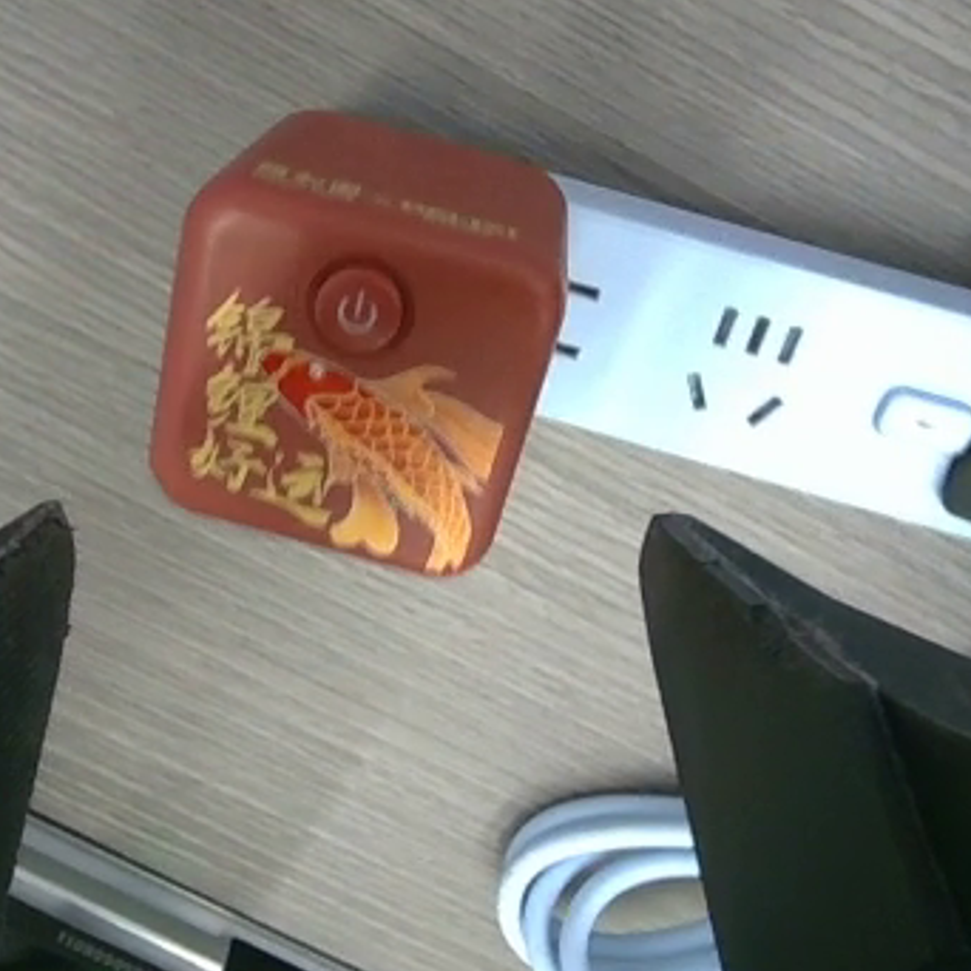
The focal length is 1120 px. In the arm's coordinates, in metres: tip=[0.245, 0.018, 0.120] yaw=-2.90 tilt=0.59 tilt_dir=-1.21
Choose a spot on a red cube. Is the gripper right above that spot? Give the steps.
Red cube: pixel (364, 344)
Going straight down, the gripper lands at: (377, 486)
Gap right in the image ≈ -0.002 m
Gap up in the image ≈ 0.022 m
Image right, in the arm's axes = (cos(yaw), sin(yaw)) = (cos(-2.90), sin(-2.90)) = (-0.971, -0.239)
Image up, in the arm's axes = (-sin(yaw), cos(yaw)) = (0.239, -0.971)
Move = gap right · image right + gap up · image up = -0.002 · (-0.971, -0.239) + 0.022 · (0.239, -0.971) = (0.007, -0.021) m
Target = tip + move = (0.245, 0.018) + (0.007, -0.021) = (0.252, -0.003) m
Length of the move = √(0.007² + (-0.021)²) = 0.022 m
Lined up (within 0.02 m)? 0.022 ≥ 0.02, so no
